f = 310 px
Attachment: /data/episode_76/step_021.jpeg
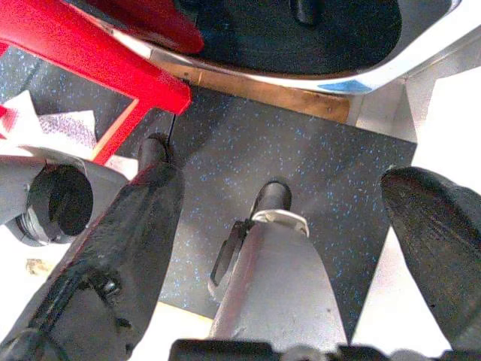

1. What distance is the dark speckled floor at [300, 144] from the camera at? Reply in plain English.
Along the camera's viewing axis, the dark speckled floor at [300, 144] is 23.8 inches out.
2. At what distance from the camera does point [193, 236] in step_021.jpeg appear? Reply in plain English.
From the lens, point [193, 236] in step_021.jpeg is about 25.2 inches away.
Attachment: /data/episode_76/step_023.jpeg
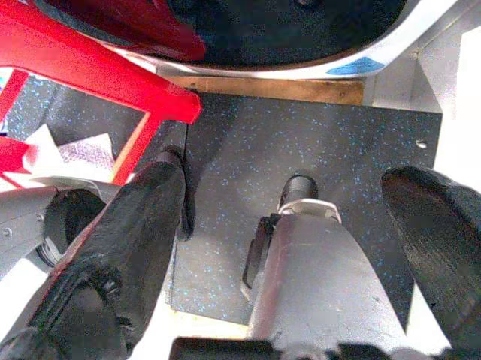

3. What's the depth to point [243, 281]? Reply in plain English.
The distance between the lens and point [243, 281] is 10.6 inches.
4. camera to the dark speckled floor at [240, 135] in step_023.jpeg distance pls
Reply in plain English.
The depth of the dark speckled floor at [240, 135] in step_023.jpeg is 24.0 inches.
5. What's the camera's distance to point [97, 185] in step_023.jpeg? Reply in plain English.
The camera's distance to point [97, 185] in step_023.jpeg comes out to 13.6 inches.
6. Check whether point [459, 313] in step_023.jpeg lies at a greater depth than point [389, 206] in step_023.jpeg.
No
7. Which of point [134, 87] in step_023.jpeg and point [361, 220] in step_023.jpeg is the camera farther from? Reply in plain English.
From the camera's viewpoint, the farther of point [134, 87] in step_023.jpeg and point [361, 220] in step_023.jpeg is point [361, 220] in step_023.jpeg.
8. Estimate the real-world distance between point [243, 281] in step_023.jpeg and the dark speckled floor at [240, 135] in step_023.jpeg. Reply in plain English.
The vector from point [243, 281] in step_023.jpeg to the dark speckled floor at [240, 135] in step_023.jpeg has a length of 15.1 inches.
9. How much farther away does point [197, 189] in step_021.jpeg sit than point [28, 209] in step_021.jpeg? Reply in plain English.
The front-to-back separation from point [28, 209] in step_021.jpeg back to point [197, 189] in step_021.jpeg is 14.3 inches.
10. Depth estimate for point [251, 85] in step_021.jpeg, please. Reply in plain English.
Point [251, 85] in step_021.jpeg has a depth from the camera of 26.4 inches.
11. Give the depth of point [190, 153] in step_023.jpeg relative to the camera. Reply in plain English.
Point [190, 153] in step_023.jpeg has a depth from the camera of 24.9 inches.
